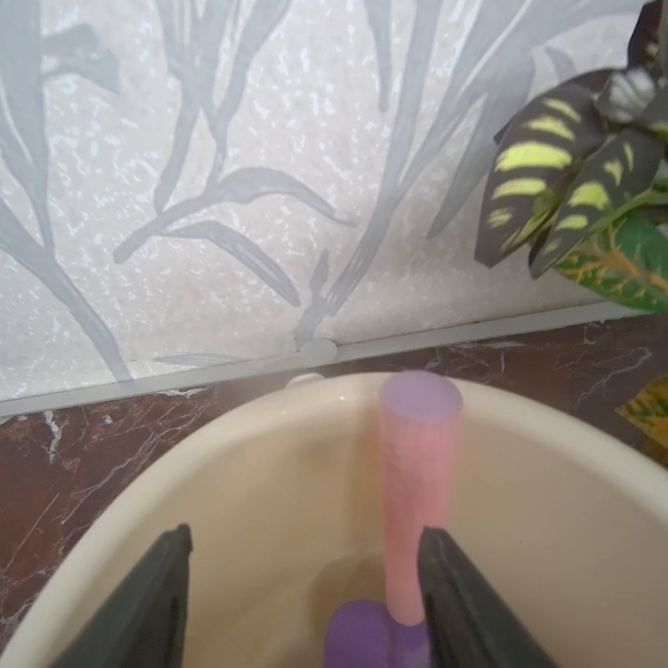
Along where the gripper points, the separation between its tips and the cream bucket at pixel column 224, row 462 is 48 millimeters.
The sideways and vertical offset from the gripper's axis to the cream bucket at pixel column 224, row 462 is 28 millimeters left and 22 millimeters down.
